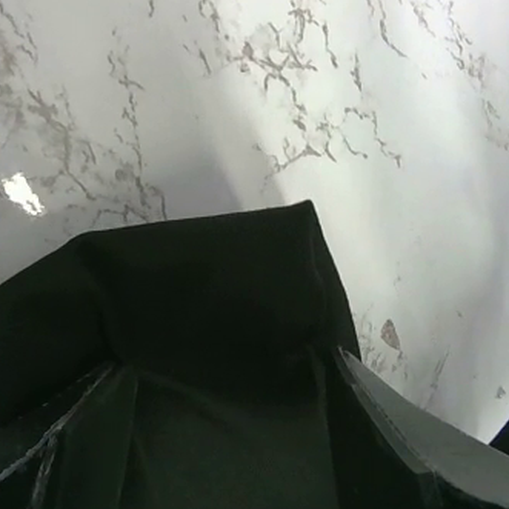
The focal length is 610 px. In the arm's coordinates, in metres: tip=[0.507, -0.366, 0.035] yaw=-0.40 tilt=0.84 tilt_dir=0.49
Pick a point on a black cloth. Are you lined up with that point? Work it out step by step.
Black cloth: pixel (208, 303)
Going straight down, the gripper lands at: (209, 355)
Error right in the image ≈ -0.002 m
Error up in the image ≈ 0.014 m
Image right, in the arm's axes = (cos(yaw), sin(yaw)) = (cos(-0.40), sin(-0.40)) = (0.921, -0.389)
Image up, in the arm's axes = (-sin(yaw), cos(yaw)) = (0.389, 0.921)
Move = error right · image right + error up · image up = -0.002 · (0.921, -0.389) + 0.014 · (0.389, 0.921) = (0.004, 0.014) m
New position = tip + move = (0.507, -0.366) + (0.004, 0.014) = (0.511, -0.352) m
Length of the move = √(0.004² + 0.014²) = 0.015 m
Lined up (within 0.02 m)? 0.015 < 0.02, so yes
